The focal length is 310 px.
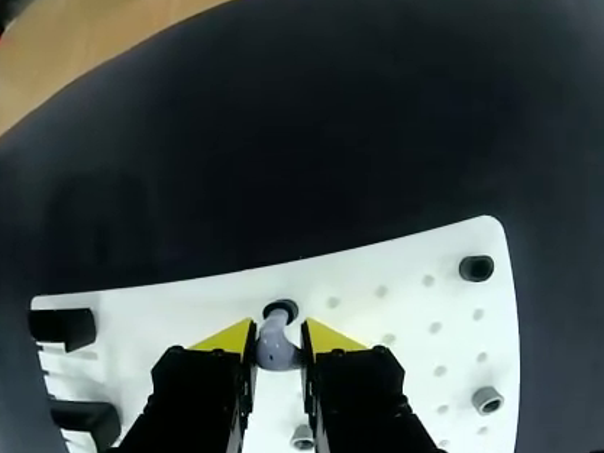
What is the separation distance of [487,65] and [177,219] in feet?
0.60

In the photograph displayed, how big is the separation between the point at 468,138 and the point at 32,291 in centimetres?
30.9

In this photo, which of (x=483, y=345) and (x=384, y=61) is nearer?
(x=483, y=345)

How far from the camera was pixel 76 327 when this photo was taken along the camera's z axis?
122 millimetres

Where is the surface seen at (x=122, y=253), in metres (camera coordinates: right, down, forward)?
(-0.101, 0.017, 0.152)

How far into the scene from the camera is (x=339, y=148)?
13.5 cm

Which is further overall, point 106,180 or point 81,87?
point 81,87

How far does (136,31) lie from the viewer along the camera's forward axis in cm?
119.1

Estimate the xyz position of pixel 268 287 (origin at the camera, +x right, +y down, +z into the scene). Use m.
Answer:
(-0.014, 0.026, 0.128)

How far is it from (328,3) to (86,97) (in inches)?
7.43

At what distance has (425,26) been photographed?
133mm

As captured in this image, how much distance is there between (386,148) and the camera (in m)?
0.13

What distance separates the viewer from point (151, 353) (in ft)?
0.44

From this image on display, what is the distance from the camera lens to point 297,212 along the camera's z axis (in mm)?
135

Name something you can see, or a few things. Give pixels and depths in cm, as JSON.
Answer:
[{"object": "small lavender earbud", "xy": [271, 346], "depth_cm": 8.9}, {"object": "board", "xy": [413, 310], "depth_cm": 11.6}]

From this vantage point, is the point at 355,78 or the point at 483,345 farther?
the point at 355,78

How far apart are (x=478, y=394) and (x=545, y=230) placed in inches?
3.18

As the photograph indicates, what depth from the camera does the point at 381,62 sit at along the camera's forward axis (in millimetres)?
136
